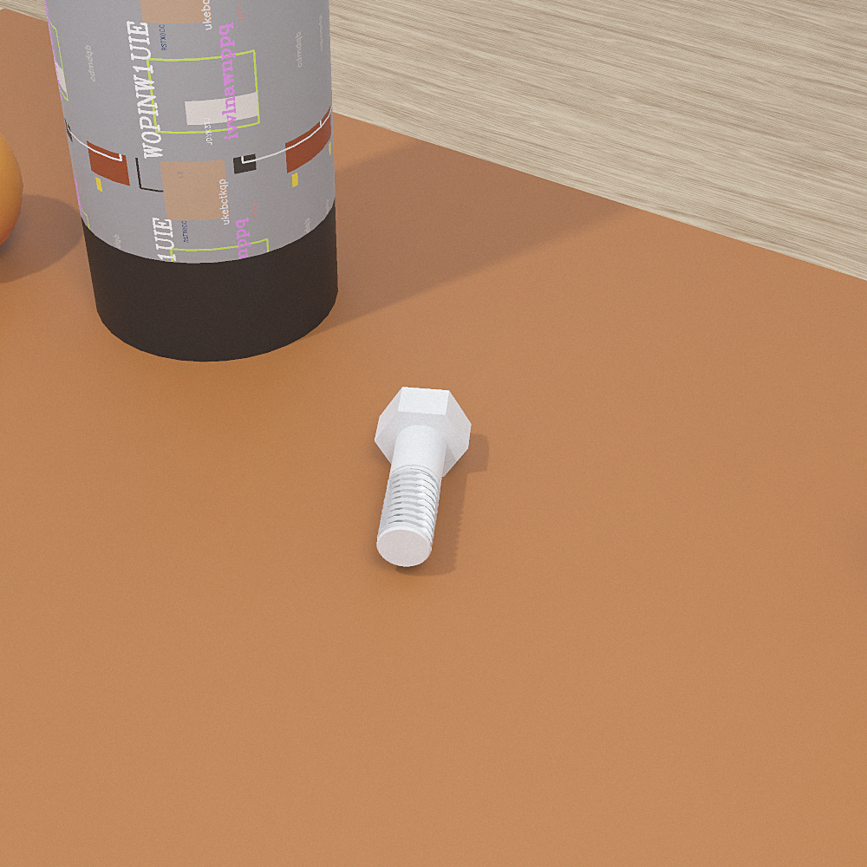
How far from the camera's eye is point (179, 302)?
0.46 metres

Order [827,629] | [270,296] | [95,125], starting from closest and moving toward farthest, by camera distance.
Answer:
[827,629], [95,125], [270,296]

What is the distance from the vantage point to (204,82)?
16.00 inches

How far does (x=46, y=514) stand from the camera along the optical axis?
16.23 inches

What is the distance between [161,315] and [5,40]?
0.912ft

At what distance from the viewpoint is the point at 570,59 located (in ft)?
7.75

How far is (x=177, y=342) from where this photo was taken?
467 millimetres

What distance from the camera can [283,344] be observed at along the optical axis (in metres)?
0.48

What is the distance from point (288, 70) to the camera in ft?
1.37

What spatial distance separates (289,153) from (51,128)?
206 millimetres

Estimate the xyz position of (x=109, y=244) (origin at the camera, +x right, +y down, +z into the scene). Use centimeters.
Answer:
(-10.6, -6.2, 45.3)

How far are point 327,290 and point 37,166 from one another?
16.4 centimetres

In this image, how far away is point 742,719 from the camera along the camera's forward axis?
35.8cm

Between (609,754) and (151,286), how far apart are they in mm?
217

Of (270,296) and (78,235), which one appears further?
(78,235)

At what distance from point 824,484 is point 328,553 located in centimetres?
15.6

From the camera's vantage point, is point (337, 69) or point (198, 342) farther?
point (337, 69)

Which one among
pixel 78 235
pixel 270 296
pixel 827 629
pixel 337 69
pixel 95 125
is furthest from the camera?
pixel 337 69

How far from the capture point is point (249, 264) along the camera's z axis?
45.1 cm

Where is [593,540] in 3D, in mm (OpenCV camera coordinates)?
(47, 32, 408)

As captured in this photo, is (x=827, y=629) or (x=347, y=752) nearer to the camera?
(x=347, y=752)

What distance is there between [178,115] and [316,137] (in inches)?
1.99

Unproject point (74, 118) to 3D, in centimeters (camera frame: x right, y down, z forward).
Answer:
(-11.2, -9.9, 43.1)
